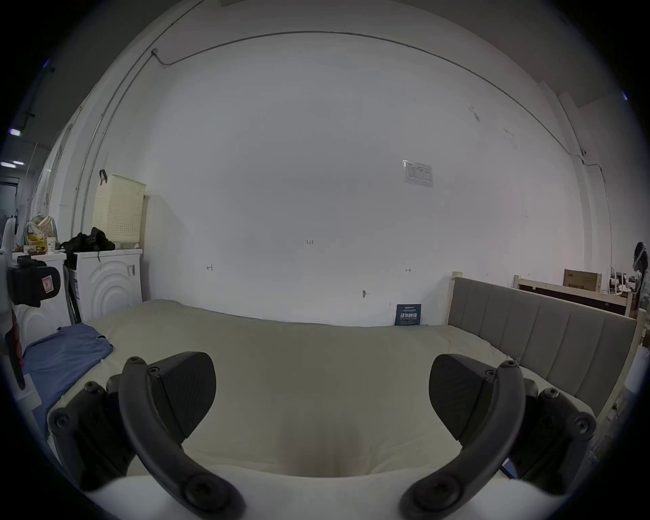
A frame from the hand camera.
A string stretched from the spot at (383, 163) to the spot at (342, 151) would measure 0.270 m.
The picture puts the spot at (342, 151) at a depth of 1.067 m.
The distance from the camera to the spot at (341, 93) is 1.038 m.
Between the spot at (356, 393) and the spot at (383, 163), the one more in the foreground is the spot at (356, 393).
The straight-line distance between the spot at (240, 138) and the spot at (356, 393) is 1.509 m.
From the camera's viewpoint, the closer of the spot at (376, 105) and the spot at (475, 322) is the spot at (475, 322).
